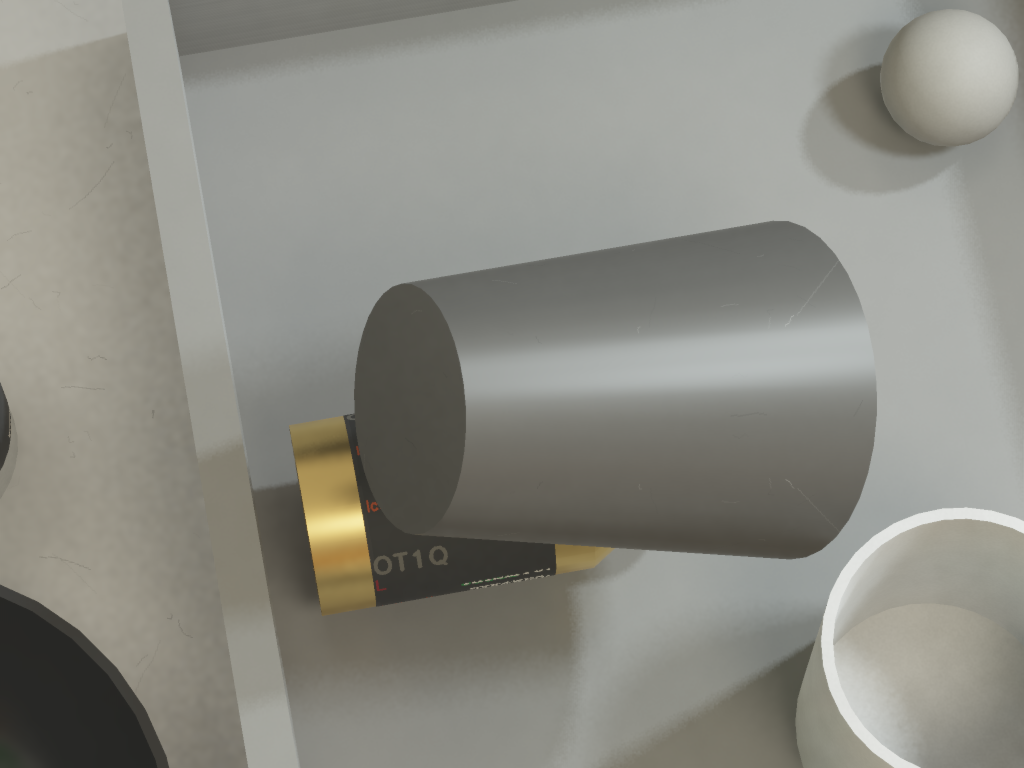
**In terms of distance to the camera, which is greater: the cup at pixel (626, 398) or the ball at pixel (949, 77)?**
the ball

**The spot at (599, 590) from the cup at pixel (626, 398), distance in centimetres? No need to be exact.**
approx. 14 cm

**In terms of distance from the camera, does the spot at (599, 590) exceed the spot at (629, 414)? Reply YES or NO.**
YES

